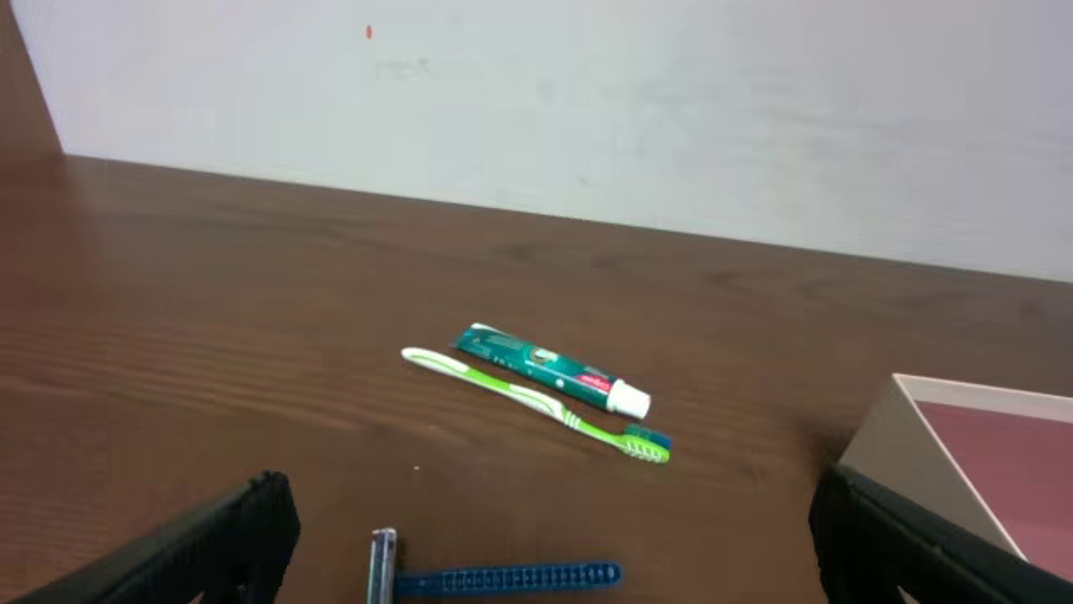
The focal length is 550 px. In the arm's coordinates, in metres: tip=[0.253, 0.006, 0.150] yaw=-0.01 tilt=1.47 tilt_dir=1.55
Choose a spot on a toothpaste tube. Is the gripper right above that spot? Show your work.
Toothpaste tube: pixel (554, 369)
Spot straight below the gripper: below the image
Gap right in the image ≈ 0.029 m
Gap up in the image ≈ 0.220 m
Image right, in the arm's axes = (cos(yaw), sin(yaw)) = (cos(-0.01), sin(-0.01)) = (1.000, -0.010)
Image up, in the arm's axes = (-sin(yaw), cos(yaw)) = (0.010, 1.000)
Move = gap right × image right + gap up × image up = 0.029 × (1.000, -0.010) + 0.220 × (0.010, 1.000) = (0.031, 0.220) m
New position = tip + move = (0.253, 0.006) + (0.031, 0.220) = (0.284, 0.226) m
Distance to move = √(0.031² + 0.220²) = 0.222 m
Lined up (within 0.02 m)? 0.222 ≥ 0.02, so no
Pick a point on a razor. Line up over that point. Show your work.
Razor: pixel (488, 577)
Spot straight below the gripper: below the image
Gap right in the image ≈ -0.002 m
Gap up in the image ≈ 0.081 m
Image right, in the arm's axes = (cos(yaw), sin(yaw)) = (cos(-0.01), sin(-0.01)) = (1.000, -0.010)
Image up, in the arm's axes = (-sin(yaw), cos(yaw)) = (0.010, 1.000)
Move = gap right × image right + gap up × image up = -0.002 × (1.000, -0.010) + 0.081 × (0.010, 1.000) = (-0.001, 0.081) m
New position = tip + move = (0.253, 0.006) + (-0.001, 0.081) = (0.252, 0.087) m
Distance to move = √((-0.001)² + 0.081²) = 0.081 m
Lined up already (within 0.02 m)? 0.081 ≥ 0.02, so no
